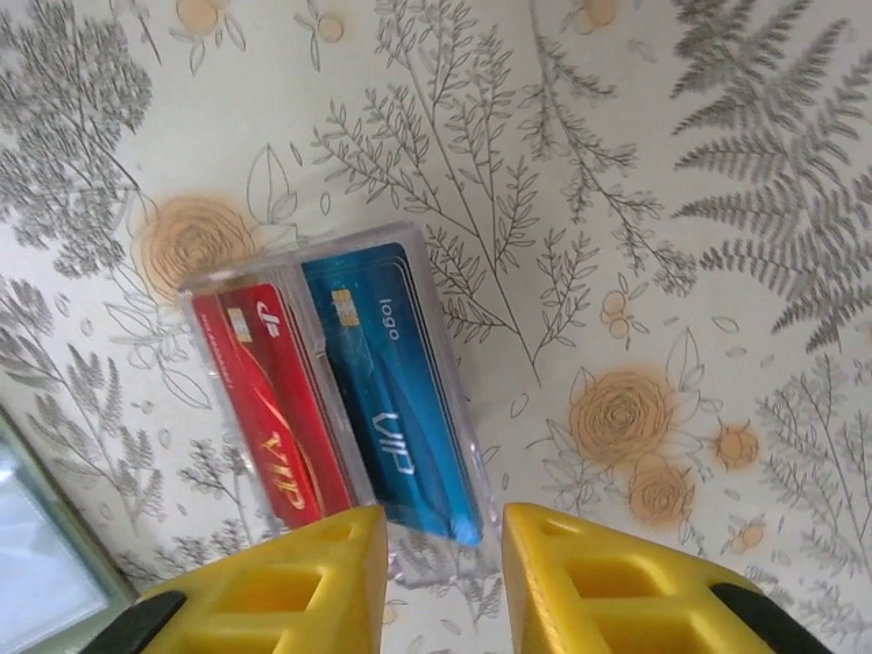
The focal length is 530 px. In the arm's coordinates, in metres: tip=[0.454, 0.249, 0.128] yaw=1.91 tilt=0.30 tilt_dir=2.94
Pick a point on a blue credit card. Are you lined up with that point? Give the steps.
Blue credit card: pixel (379, 348)
Spot straight below the gripper: (412, 419)
Error right in the picture ≈ -0.008 m
Error up in the picture ≈ 0.020 m
Picture right, in the arm's axes = (cos(yaw), sin(yaw)) = (cos(1.91), sin(1.91)) = (-0.333, 0.943)
Picture up, in the arm's axes = (-sin(yaw), cos(yaw)) = (-0.943, -0.333)
Move = error right × picture right + error up × picture up = -0.008 × (-0.333, 0.943) + 0.020 × (-0.943, -0.333) = (-0.016, -0.014) m
Target = tip + move = (0.454, 0.249) + (-0.016, -0.014) = (0.438, 0.235) m
Length of the move = √((-0.016)² + (-0.014)²) = 0.021 m
Lined up (within 0.02 m)? 0.021 ≥ 0.02, so no
